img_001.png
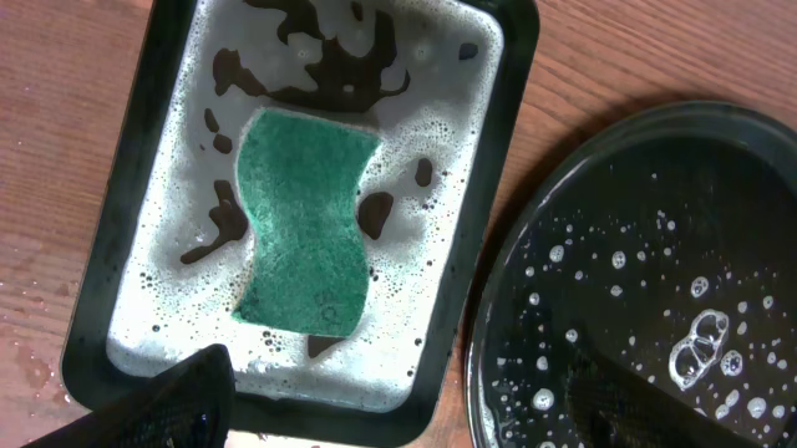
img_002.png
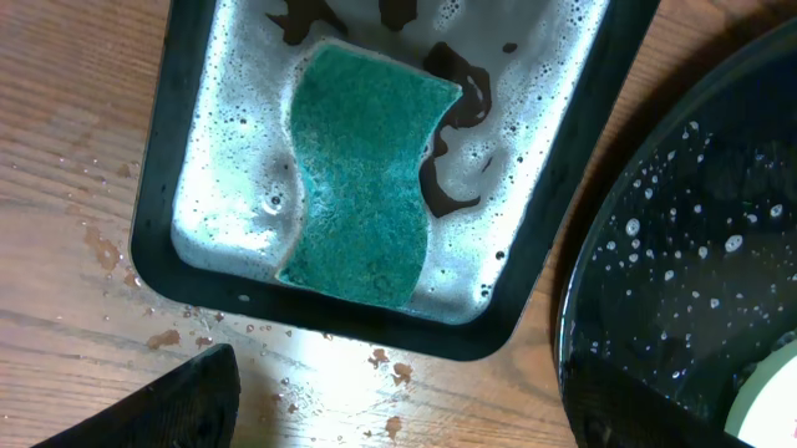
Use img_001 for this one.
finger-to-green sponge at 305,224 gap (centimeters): 13.7
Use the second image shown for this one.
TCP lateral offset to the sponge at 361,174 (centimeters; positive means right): -1.8
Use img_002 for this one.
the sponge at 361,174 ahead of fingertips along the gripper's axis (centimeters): 10.6
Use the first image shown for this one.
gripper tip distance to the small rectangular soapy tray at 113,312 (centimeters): 19.1
